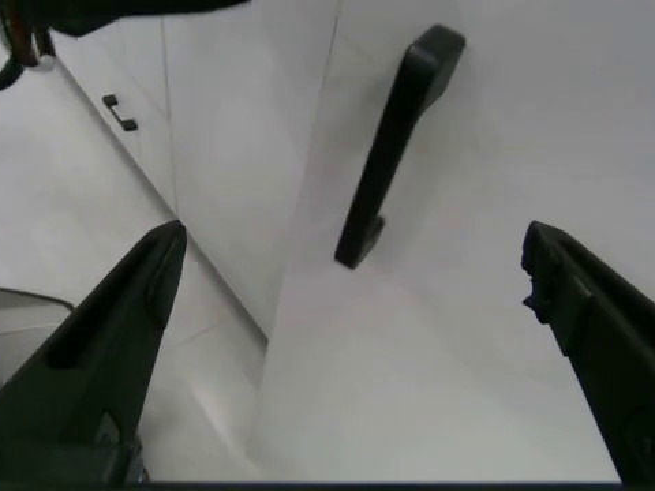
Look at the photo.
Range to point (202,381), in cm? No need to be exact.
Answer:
73 cm
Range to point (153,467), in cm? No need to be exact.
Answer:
66 cm
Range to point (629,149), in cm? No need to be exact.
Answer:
21 cm
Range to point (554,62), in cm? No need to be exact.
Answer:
22 cm
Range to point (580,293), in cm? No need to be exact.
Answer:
9 cm
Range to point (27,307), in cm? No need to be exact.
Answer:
51 cm
